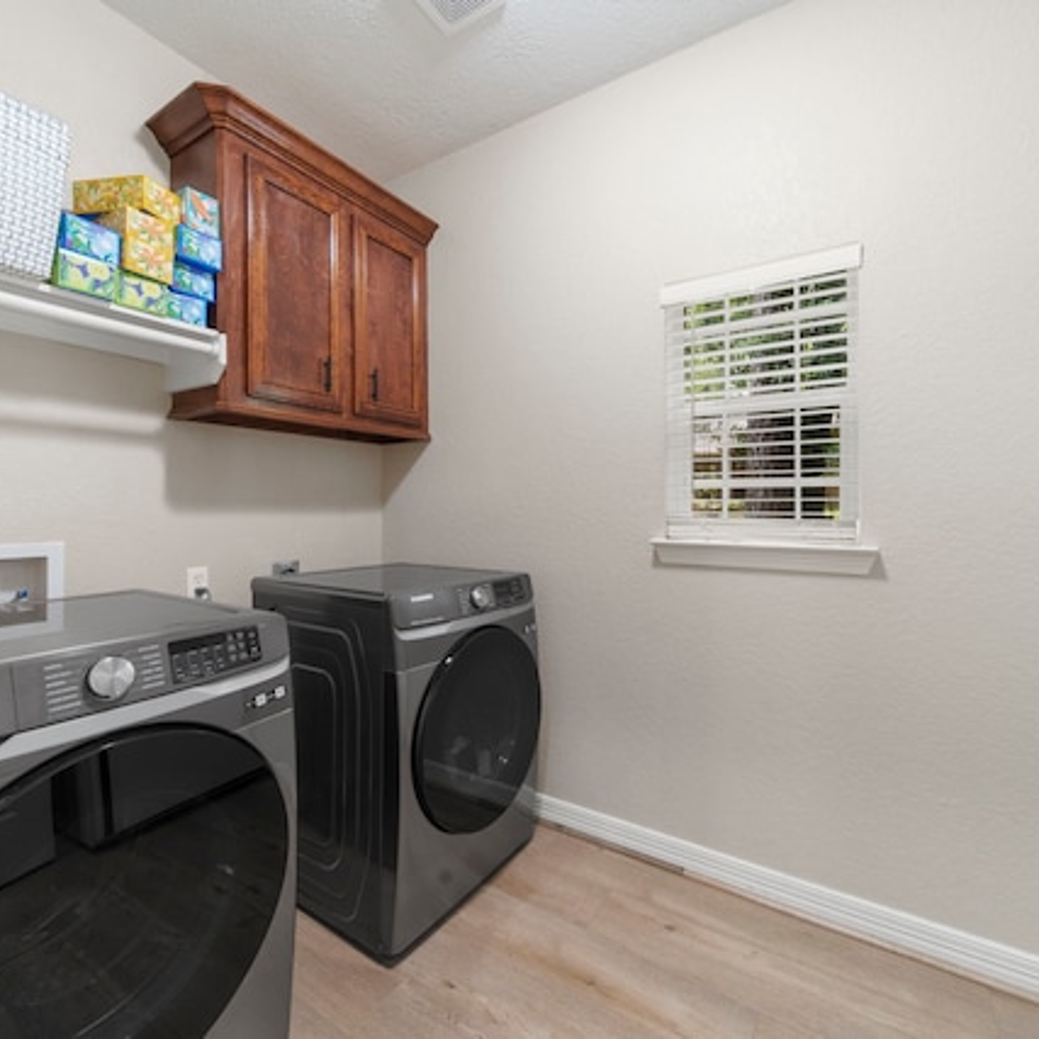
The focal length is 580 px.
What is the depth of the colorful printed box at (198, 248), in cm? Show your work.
Edge pixels: (175, 240), (222, 256)
Real size ≈ 13.2 cm
Size in pixels = √((222 - 175)² + (256 - 240)²) = 50 px
Distance from the camera = focal length · real size / size in pixels = 580 · 13.2 / 50 = 153.1 cm
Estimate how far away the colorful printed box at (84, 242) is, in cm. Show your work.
Edge pixels: (57, 229), (121, 248)
Real size ≈ 15.4 cm
Size in pixels = √((121 - 57)² + (248 - 229)²) = 67 px
Distance from the camera = focal length · real size / size in pixels = 580 · 15.4 / 67 = 133.3 cm
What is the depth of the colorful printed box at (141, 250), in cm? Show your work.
Edge pixels: (100, 217), (172, 282)
Real size ≈ 24.1 cm
Size in pixels = √((172 - 100)² + (282 - 217)²) = 97 px
Distance from the camera = focal length · real size / size in pixels = 580 · 24.1 / 97 = 144.1 cm
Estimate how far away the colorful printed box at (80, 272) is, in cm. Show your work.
Edge pixels: (52, 265), (117, 284)
Real size ≈ 15.6 cm
Size in pixels = √((117 - 52)² + (284 - 265)²) = 68 px
Distance from the camera = focal length · real size / size in pixels = 580 · 15.6 / 68 = 133.1 cm
